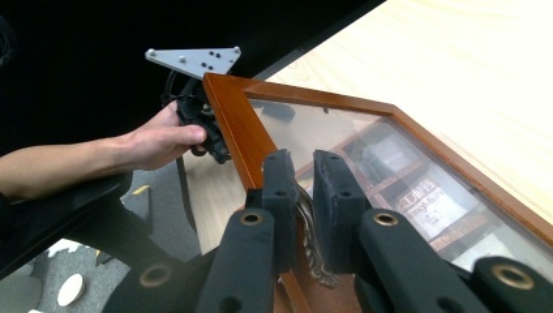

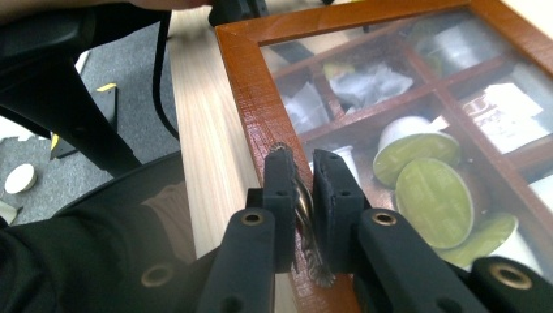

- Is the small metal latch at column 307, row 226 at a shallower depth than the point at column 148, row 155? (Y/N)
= Y
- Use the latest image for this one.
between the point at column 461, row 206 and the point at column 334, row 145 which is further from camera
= point at column 334, row 145
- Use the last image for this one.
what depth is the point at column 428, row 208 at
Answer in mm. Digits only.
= 149
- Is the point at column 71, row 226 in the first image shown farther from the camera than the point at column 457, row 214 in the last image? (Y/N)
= Y
